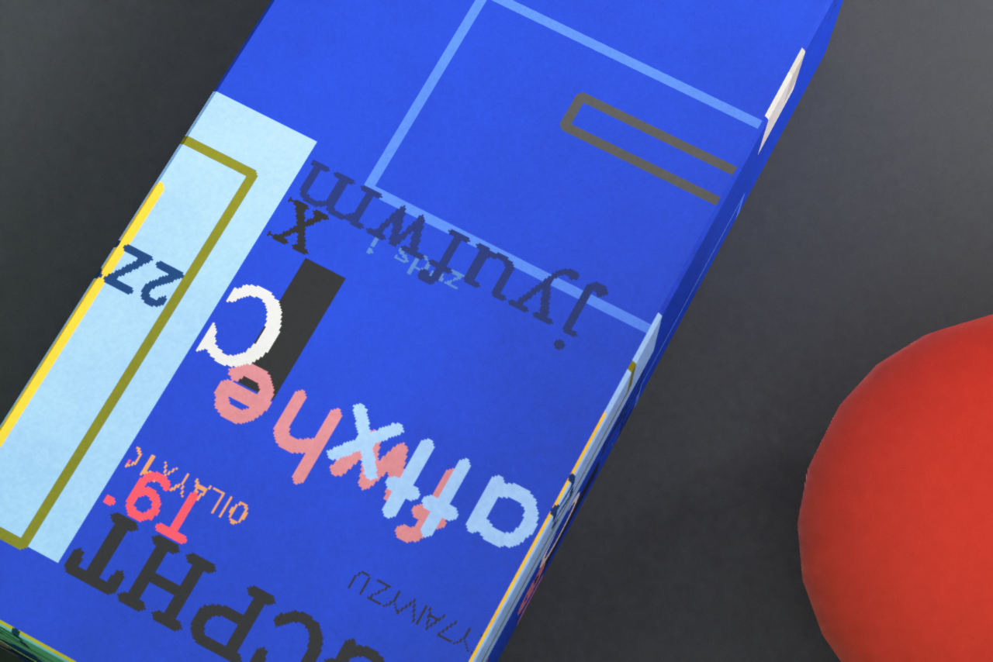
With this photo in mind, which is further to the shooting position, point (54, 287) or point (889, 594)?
point (54, 287)

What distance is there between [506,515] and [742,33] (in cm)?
9.6

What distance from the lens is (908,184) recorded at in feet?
1.389

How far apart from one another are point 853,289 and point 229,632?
0.456 feet

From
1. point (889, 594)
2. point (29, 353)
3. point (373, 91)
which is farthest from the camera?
point (29, 353)

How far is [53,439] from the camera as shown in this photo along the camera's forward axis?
0.361 meters

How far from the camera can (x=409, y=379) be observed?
36.6cm

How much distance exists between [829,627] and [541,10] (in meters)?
0.118

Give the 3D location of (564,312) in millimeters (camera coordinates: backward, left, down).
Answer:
(-370, -11, -3)

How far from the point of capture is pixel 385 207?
376mm

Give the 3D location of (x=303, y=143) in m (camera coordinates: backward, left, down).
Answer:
(-0.379, 0.033, -0.032)

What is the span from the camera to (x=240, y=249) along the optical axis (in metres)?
0.373

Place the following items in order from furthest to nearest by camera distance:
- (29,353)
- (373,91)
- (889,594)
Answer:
(29,353) > (373,91) > (889,594)

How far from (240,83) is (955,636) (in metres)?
0.152

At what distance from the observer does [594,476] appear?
39.7cm

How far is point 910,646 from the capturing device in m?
0.342

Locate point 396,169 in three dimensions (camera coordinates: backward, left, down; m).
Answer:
(-0.378, 0.017, -0.028)

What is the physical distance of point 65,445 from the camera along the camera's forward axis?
0.361 m

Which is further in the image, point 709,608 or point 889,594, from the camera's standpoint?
point 709,608

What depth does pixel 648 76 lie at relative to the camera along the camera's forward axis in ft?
1.261

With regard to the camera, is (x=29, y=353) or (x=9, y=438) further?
(x=29, y=353)

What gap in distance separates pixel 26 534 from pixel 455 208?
89 millimetres

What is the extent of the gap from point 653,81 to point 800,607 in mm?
97
